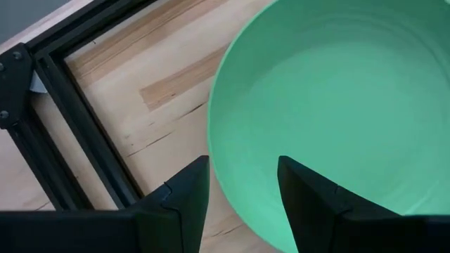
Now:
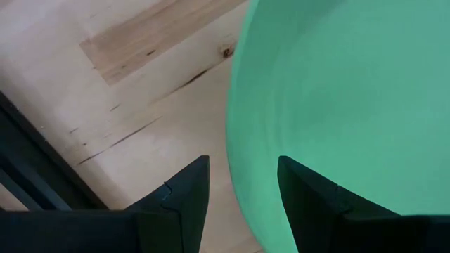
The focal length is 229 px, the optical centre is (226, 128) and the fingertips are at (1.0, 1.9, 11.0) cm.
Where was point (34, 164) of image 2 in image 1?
[106, 154]
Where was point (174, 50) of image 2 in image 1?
[185, 94]
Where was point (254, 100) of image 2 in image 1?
[227, 120]
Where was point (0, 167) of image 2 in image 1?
[91, 153]
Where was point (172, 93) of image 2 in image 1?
[182, 116]
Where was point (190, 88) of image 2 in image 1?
[192, 114]
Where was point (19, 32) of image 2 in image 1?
[111, 85]
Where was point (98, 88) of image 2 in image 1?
[144, 113]
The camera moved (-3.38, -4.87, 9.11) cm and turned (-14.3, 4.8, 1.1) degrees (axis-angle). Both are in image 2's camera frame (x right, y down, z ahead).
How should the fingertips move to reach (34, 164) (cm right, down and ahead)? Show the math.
In image 1: (106, 154)
Lens distortion: small
Corrected for the turn = (106, 154) rotated by (14.3, -4.8, -1.1) degrees = (80, 99)
Disparity in y = 99 − 164 = -65 px
Pixels from centre = 99 − 128 = -29 px
Depth = (focal length × move down − pixels from centre × move ahead) / disparity = (229 × (-4.87) − (-29) × 9.11) / (-65) = (-1115.23 − (-264.19)) / (-65) = -851.04 / (-65) = 13.1 cm
Right of the camera ≈ -11.2 cm
Down from the camera ≈ 2.1 cm
Offset = (right, down, depth) − fingertips = (-11.2, 2.1, 13.1) − (1.0, 1.9, 11.0) = (-12.2, 0.2, 2.1) cm
Would the fingertips close on that exact spot? no
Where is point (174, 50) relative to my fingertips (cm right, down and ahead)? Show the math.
In image 1: (185, 94)
Lens distortion: small, but the shift is too small to rely on once the turn is undone
Depth by eye ≈ 12.2 cm
Right of the camera = (x − centre x) × depth / focal length = (174 − 226) × 12.2 / 229 = -2.8 cm
Down from the camera = (y − centre y) × depth / focal length = (50 − 128) × 12.2 / 229 = -4.2 cm
Offset = (right, down, depth) − fingertips = (-2.8, -4.2, 12.2) − (1.0, 1.9, 11.0) = (-3.8, -6.1, 1.2) cm
Would the fingertips close on that exact spot? no
